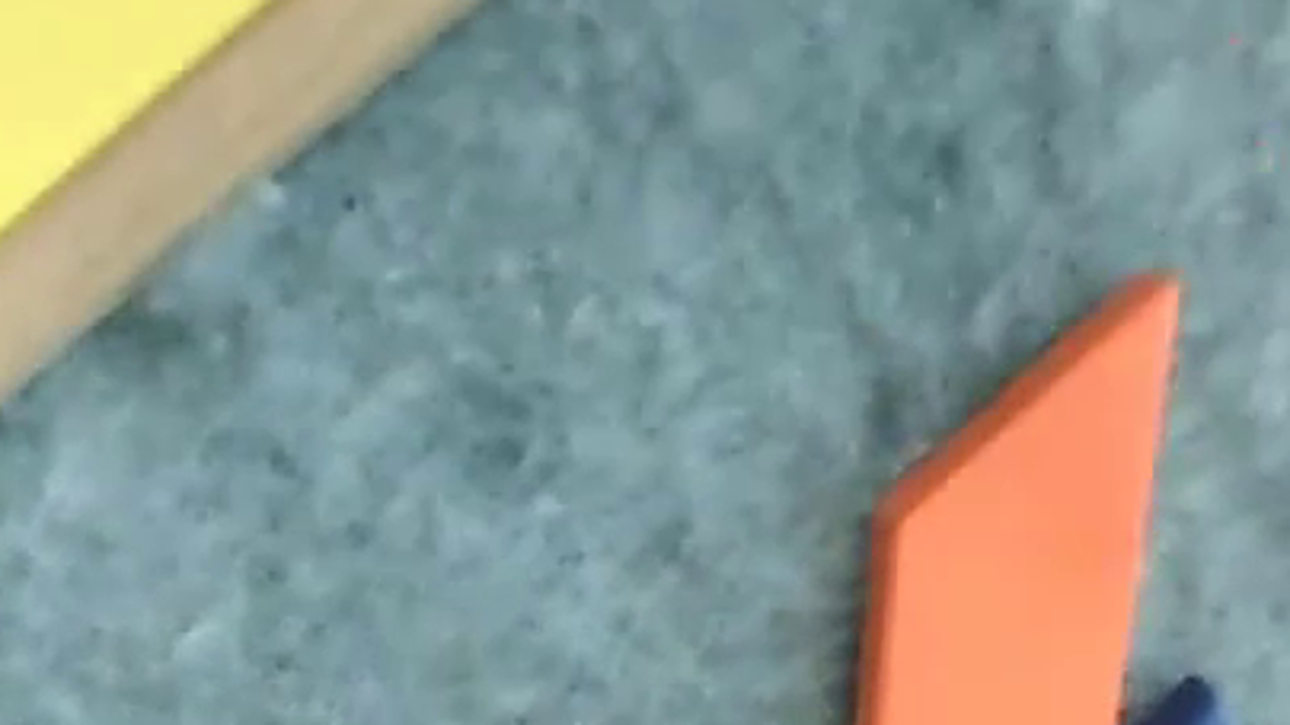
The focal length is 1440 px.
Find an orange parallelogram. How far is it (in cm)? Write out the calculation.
Location: (1007, 547)
Edge pixels: (869, 595), (1128, 633)
Size in the image = sqrt((1128 - 869)^2 + (633 - 595)^2) = 262 px
Physical size: about 2.6 cm
Distance = focal length * physical size / size in the image = 1440 * 2.6 / 262 = 14.3 cm
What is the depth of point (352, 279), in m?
0.136
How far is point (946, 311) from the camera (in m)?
0.140
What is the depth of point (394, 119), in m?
0.133
